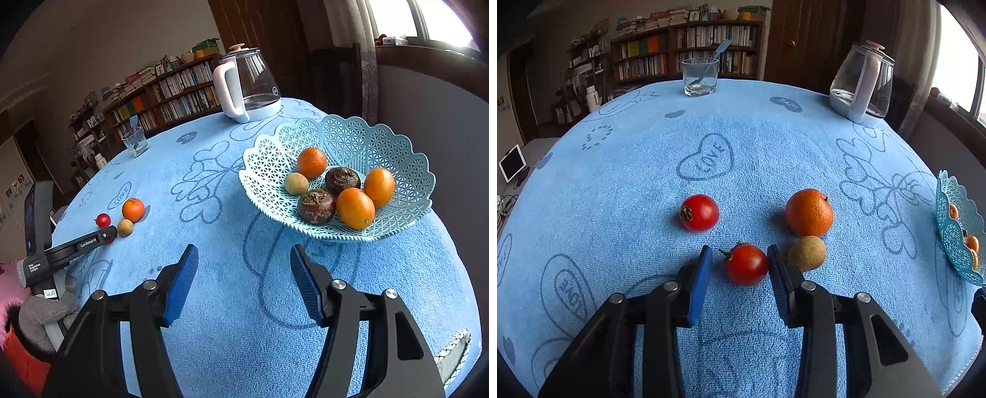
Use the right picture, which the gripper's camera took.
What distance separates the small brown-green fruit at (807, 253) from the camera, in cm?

about 11.4 centimeters

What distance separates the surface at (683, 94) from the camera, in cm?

about 33.2 centimeters

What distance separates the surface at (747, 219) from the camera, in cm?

about 15.1 centimeters

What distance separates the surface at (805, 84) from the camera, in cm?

about 145.9 centimeters

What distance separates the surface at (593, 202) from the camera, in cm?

about 14.2 centimeters

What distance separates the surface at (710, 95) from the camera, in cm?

about 32.6 centimeters

